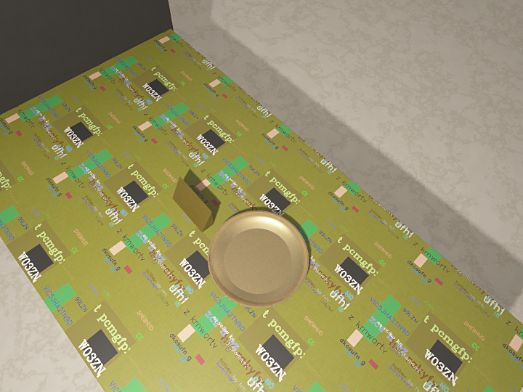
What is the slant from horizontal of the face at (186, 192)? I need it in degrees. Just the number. 64
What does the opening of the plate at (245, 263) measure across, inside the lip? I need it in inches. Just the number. 10.1
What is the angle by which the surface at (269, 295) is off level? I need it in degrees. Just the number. 19
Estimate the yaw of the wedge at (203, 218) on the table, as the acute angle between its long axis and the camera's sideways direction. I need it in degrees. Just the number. 48
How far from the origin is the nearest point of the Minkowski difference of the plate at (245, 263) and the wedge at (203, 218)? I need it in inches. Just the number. 1.2
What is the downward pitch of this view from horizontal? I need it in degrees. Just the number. 62
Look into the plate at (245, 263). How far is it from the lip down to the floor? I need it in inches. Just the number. 1.2
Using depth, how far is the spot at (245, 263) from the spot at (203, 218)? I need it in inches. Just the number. 6.6
